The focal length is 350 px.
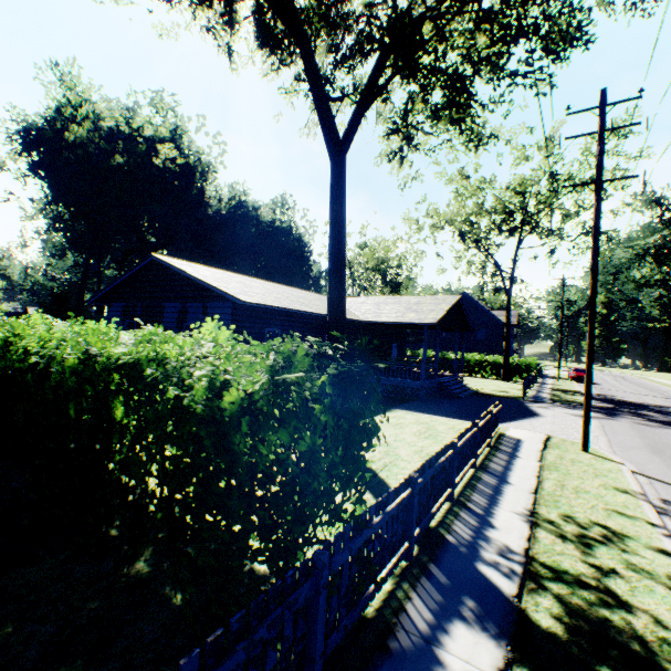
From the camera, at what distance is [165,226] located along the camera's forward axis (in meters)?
51.1

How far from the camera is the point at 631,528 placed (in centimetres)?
665

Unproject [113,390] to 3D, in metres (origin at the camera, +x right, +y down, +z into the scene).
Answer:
(-4.35, 1.08, 6.87)

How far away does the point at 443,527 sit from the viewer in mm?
6204

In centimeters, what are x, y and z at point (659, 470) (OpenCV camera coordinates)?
(951, 396, 1057)

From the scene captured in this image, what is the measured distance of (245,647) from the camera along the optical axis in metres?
2.48

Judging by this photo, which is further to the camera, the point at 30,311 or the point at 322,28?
the point at 30,311

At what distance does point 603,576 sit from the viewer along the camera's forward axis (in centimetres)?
516

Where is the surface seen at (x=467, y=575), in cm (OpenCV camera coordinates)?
(183, 334, 498)

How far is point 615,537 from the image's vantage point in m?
6.28

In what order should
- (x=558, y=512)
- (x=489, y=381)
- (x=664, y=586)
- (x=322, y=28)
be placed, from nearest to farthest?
(x=664, y=586), (x=558, y=512), (x=322, y=28), (x=489, y=381)

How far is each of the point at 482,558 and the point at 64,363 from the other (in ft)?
23.8

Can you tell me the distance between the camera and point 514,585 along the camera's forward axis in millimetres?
4841

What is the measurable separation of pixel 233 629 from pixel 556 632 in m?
3.84

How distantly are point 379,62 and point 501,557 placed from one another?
13.4 m

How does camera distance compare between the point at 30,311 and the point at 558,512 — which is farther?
the point at 30,311

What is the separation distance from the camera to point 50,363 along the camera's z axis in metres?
6.16

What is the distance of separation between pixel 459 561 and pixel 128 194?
48.5 m

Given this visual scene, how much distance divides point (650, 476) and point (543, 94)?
11776 millimetres

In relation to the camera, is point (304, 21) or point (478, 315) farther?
point (478, 315)

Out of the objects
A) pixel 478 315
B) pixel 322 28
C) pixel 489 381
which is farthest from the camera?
pixel 478 315

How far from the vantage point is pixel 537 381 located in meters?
36.9

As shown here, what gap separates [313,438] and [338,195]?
9.92 m
